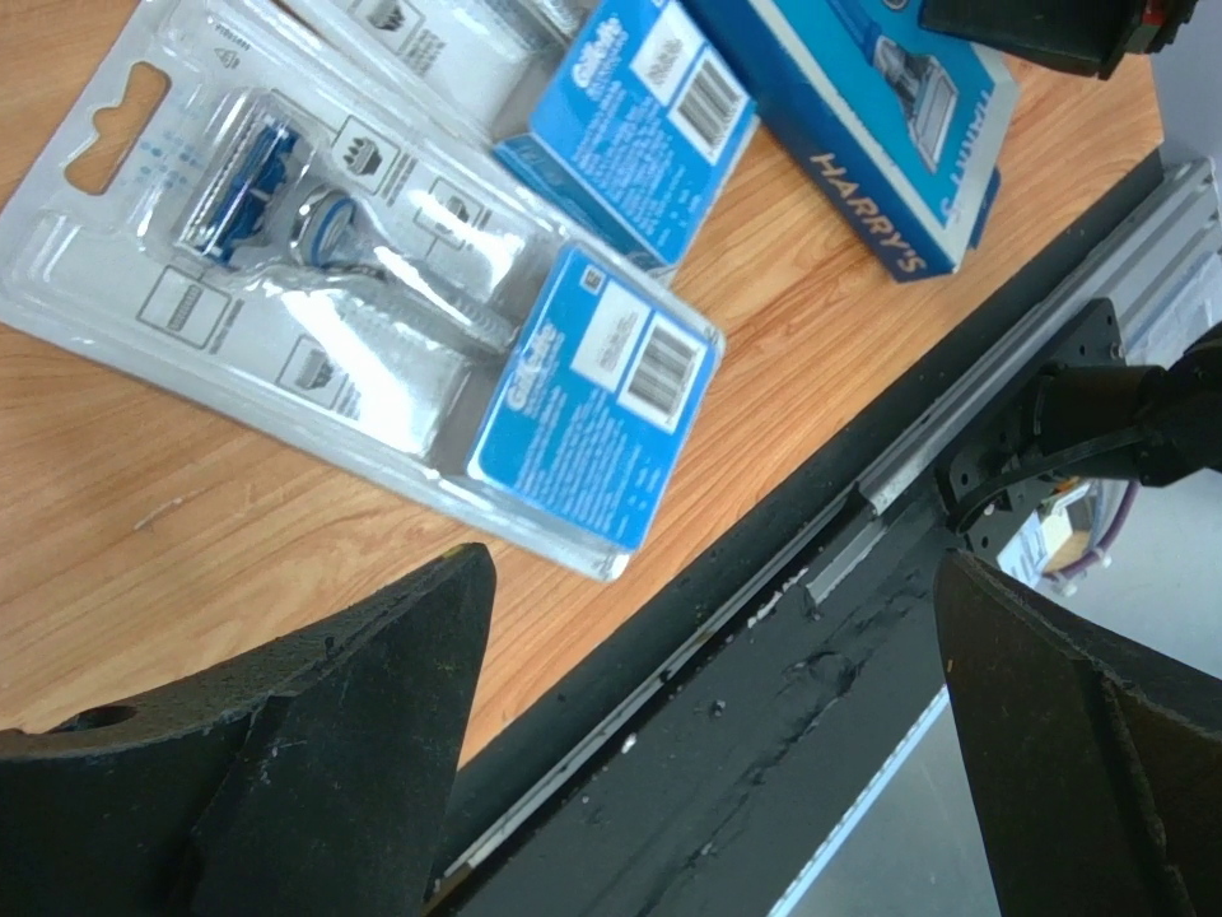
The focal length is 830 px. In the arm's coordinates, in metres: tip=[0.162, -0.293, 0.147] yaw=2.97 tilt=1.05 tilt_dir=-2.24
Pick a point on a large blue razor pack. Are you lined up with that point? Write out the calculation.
Large blue razor pack: pixel (885, 97)
Going straight down, the gripper lands at: (431, 520)
Gap right in the image ~ 0.168 m
Gap up in the image ~ 0.167 m
Image right, in the arm's axes = (cos(yaw), sin(yaw)) = (cos(2.97), sin(2.97)) = (-0.985, 0.171)
Image up, in the arm's axes = (-sin(yaw), cos(yaw)) = (-0.171, -0.985)
Move = gap right * image right + gap up * image up = 0.168 * (-0.985, 0.171) + 0.167 * (-0.171, -0.985) = (-0.194, -0.136) m
Target = tip + move = (0.162, -0.293) + (-0.194, -0.136) = (-0.032, -0.429) m
Distance to move = sqrt((-0.194)**2 + (-0.136)**2) = 0.237 m
Lined up (within 0.02 m)? 0.237 >= 0.02, so no
